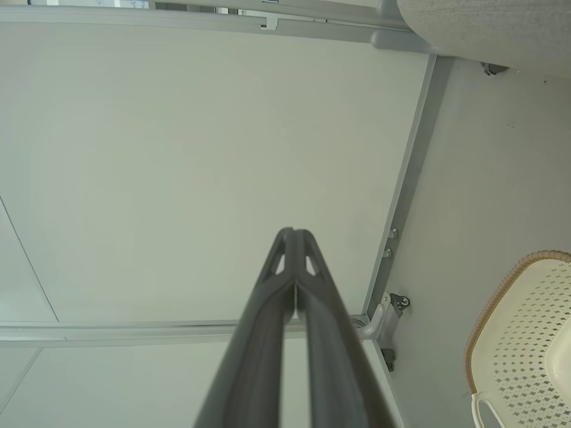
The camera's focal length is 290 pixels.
Which is further off, the spot at pixel (x=174, y=63) or the spot at pixel (x=287, y=201)? Answer: The spot at pixel (x=287, y=201) is farther.
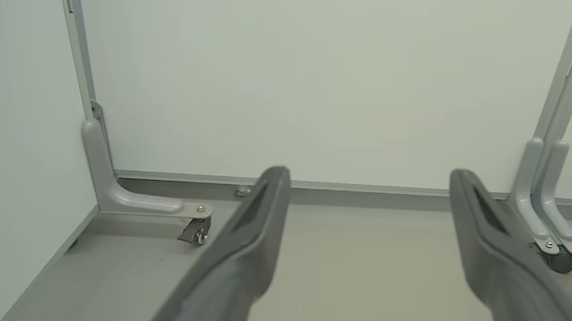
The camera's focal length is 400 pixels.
Which is further off, the spot at pixel (x=245, y=240) or the spot at pixel (x=548, y=182)? Answer: The spot at pixel (x=548, y=182) is farther.
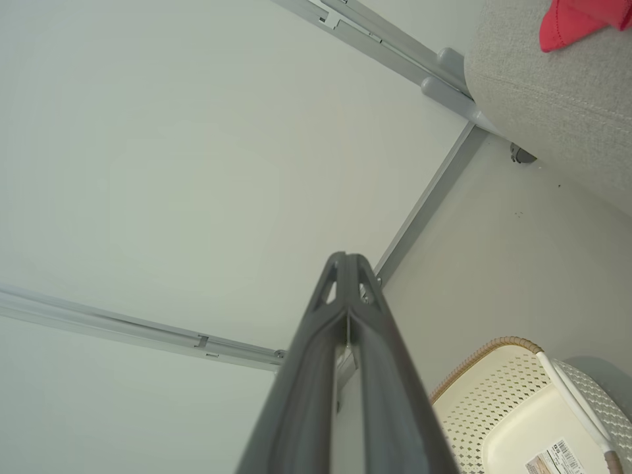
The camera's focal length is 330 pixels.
Which is further off, the spot at pixel (x=289, y=147) or the spot at pixel (x=270, y=326)? Answer: The spot at pixel (x=270, y=326) is farther.
